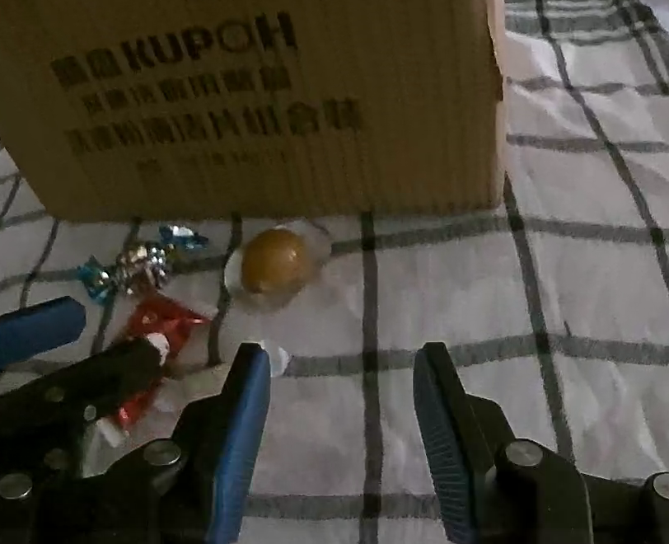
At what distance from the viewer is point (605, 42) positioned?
0.252 meters

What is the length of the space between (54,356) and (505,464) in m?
0.198

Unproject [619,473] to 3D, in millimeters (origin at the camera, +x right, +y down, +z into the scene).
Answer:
(86, 64, 129)

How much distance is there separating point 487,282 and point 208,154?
0.116m

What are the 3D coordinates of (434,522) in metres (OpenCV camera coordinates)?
(0.029, 0.075, 0.137)

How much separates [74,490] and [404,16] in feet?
0.456

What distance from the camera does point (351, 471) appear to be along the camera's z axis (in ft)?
0.498

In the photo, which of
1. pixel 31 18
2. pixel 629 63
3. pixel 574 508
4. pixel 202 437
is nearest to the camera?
pixel 574 508

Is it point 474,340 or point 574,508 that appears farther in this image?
point 474,340

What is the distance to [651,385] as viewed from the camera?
0.142 m

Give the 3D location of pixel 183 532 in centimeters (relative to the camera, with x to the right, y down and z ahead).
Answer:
(-2.2, 3.9, 6.7)

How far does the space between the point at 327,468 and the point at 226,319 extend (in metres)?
0.072

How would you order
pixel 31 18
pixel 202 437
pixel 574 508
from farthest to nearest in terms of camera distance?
pixel 31 18
pixel 202 437
pixel 574 508

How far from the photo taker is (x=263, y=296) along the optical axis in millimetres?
199

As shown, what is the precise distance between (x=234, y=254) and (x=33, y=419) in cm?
11.6

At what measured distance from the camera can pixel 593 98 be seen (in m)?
0.224

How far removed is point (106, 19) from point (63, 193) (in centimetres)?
11.4

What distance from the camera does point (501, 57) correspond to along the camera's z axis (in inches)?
5.41

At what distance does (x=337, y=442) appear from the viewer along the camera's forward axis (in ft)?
0.521

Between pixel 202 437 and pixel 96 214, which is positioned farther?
pixel 96 214

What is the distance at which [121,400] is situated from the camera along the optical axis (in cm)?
14.2

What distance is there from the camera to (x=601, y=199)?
188mm

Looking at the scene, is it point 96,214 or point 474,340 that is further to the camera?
point 96,214
